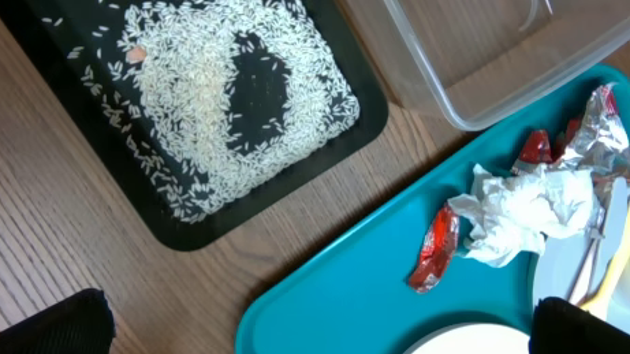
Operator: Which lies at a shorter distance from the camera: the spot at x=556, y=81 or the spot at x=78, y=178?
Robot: the spot at x=556, y=81
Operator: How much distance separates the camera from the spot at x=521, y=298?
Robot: around 0.407 metres
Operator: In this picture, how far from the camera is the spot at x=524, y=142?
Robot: around 0.384 metres
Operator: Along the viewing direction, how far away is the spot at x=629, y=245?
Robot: around 0.399 metres
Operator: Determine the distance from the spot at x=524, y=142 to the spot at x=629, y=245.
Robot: around 0.139 metres
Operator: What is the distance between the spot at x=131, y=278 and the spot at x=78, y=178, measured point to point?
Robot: around 0.084 metres
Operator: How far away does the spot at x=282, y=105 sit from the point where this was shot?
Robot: around 0.340 metres
